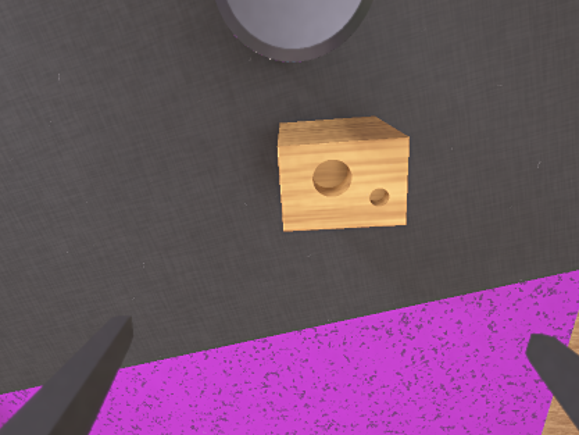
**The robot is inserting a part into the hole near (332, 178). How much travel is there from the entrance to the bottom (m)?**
roughly 0.015 m

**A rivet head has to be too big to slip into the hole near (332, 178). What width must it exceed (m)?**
roughly 0.020 m

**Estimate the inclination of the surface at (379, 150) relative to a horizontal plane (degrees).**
roughly 0 degrees

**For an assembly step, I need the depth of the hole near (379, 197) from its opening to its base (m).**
roughly 0.009 m

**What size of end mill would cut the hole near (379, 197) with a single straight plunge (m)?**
roughly 0.010 m

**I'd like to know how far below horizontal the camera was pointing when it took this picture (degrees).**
roughly 67 degrees

